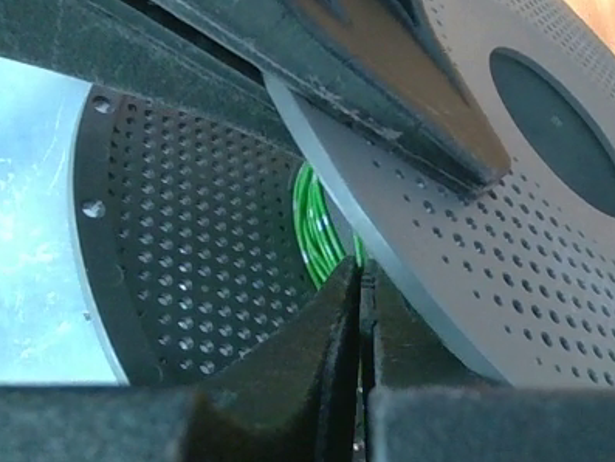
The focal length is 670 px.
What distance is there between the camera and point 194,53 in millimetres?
91

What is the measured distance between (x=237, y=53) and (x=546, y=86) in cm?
11.0

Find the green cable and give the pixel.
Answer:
(319, 224)

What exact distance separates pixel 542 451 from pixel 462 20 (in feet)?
0.45

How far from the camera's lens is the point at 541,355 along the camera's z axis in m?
0.10

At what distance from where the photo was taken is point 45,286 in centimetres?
57.8

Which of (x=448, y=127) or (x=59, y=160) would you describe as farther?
(x=59, y=160)

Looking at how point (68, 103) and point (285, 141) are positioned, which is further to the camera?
point (68, 103)

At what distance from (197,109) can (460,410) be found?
0.230 ft

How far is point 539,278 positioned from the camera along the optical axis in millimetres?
107

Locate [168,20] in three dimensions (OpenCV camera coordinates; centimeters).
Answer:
(-1.8, -2.8, 8.9)

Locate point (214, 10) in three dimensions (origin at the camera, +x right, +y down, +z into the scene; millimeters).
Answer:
(-11, -27, 83)

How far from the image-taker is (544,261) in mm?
111

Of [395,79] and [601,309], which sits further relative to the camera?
[601,309]

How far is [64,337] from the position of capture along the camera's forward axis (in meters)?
0.56

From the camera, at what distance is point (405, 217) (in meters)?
0.09

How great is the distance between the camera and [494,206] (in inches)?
4.34
